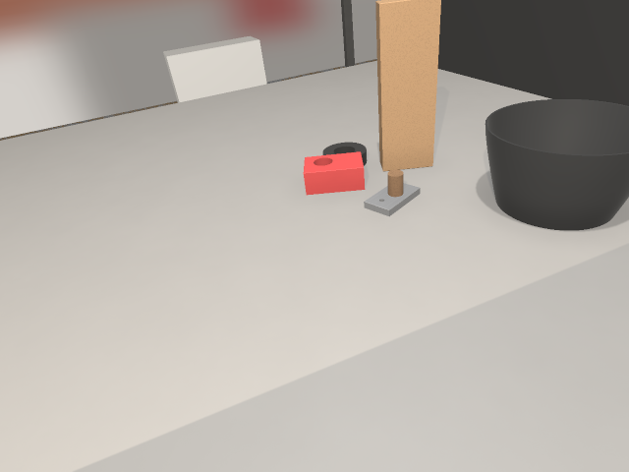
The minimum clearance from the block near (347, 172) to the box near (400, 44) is 1.1 inches.
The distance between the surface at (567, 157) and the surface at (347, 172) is 9.6 inches.
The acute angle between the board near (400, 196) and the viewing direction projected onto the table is 48 deg.
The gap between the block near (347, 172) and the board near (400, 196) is 1.1 inches.
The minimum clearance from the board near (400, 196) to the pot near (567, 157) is 3.2 inches.
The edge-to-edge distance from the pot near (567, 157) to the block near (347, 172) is 5.7 inches.
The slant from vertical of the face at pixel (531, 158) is 9 deg.
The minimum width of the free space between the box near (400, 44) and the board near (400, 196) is 1.8 inches.
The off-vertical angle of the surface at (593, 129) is 12 deg.
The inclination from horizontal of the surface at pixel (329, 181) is 90 deg.
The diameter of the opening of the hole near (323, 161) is 1.0 inches.
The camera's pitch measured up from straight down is 57 deg.
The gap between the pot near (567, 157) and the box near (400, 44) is 3.1 inches.
